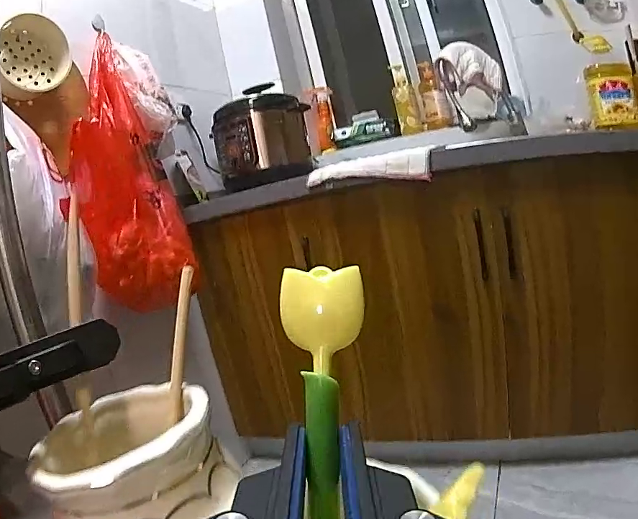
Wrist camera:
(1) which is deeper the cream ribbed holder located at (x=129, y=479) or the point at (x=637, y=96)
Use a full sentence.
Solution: Of the cream ribbed holder located at (x=129, y=479) and the point at (x=637, y=96), the one with the larger depth is the point at (x=637, y=96).
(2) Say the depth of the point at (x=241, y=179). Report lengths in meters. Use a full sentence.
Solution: Measured from the camera, the point at (x=241, y=179) is 1.19 meters away.
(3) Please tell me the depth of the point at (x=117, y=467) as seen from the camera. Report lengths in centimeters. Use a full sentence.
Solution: The point at (x=117, y=467) appears at a camera distance of 12 centimeters.
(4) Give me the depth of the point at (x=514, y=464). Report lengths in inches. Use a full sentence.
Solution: The point at (x=514, y=464) has a depth from the camera of 38 inches.
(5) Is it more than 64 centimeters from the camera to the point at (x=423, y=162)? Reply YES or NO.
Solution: YES
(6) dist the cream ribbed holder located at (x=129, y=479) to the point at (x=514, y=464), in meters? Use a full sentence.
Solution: The segment joining the cream ribbed holder located at (x=129, y=479) and the point at (x=514, y=464) has a length of 1.11 meters.
